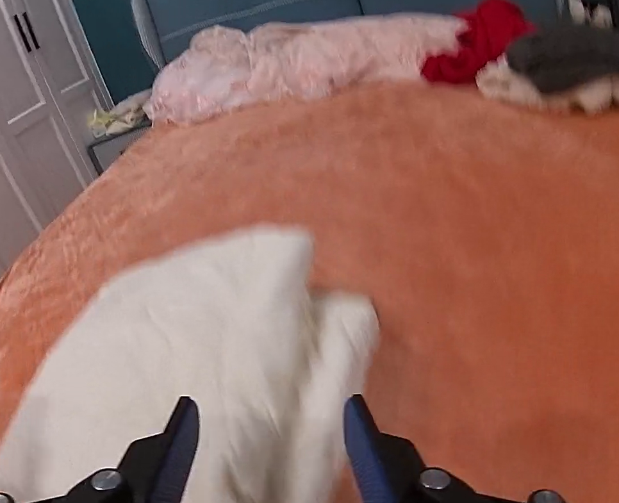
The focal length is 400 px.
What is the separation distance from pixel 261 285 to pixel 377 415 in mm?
136

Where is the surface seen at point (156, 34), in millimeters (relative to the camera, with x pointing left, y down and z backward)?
(678, -1044, -1547)

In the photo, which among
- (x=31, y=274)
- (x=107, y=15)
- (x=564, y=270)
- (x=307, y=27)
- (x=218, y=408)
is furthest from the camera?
(x=107, y=15)

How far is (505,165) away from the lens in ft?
1.915

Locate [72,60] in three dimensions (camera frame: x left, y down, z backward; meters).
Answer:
(1.203, -1.061, -1.631)

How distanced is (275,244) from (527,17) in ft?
5.515

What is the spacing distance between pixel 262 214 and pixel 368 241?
190 mm

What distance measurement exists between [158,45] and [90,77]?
0.548 meters

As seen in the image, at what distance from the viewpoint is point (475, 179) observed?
1.835 ft

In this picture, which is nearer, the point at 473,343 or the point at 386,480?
the point at 386,480

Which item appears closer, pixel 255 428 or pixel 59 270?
pixel 255 428

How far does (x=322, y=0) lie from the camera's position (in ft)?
4.626

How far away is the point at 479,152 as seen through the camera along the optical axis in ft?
2.090

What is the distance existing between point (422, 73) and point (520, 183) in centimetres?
73.7

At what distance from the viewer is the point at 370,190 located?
1.924 feet

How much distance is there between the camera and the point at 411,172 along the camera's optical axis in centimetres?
61.1

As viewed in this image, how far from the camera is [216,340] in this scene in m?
0.247

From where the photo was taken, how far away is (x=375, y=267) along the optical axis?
43.6 centimetres

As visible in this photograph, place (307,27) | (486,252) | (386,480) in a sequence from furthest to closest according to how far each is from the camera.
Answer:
(307,27) > (486,252) > (386,480)

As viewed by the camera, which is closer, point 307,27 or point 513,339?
point 513,339

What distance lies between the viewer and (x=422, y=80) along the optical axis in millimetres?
1122

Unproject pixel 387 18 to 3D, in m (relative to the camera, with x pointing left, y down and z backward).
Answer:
(-0.297, -0.851, -1.234)

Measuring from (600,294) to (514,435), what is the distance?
198mm
